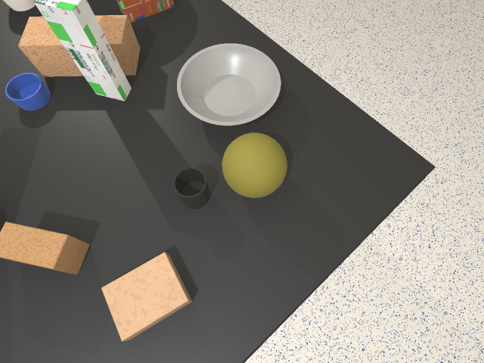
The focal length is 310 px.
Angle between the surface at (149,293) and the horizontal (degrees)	0
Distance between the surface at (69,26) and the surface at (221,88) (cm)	17
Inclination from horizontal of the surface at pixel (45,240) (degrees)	0
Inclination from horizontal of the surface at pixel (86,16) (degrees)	90
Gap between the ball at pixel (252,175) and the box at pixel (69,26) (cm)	16
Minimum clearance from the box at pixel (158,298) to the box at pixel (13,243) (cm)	4
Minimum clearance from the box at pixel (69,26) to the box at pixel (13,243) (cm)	18
